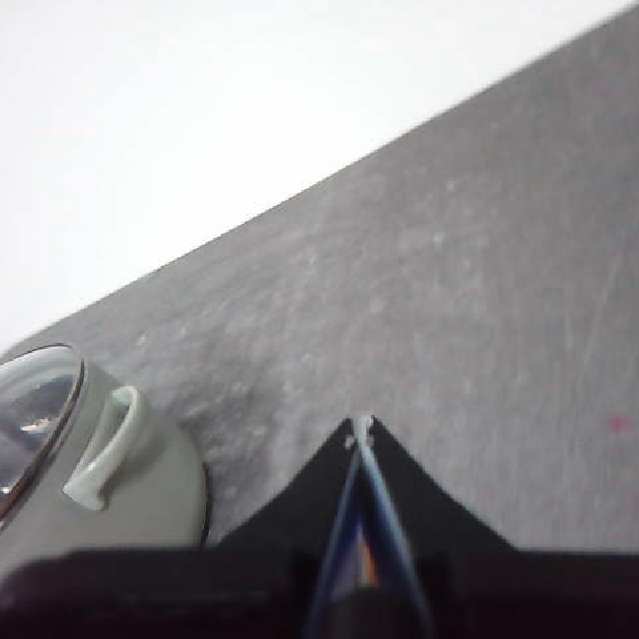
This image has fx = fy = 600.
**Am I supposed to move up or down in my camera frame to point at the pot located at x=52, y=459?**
down

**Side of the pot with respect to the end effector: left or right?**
left

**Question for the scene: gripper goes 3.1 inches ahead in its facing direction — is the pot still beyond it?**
Yes

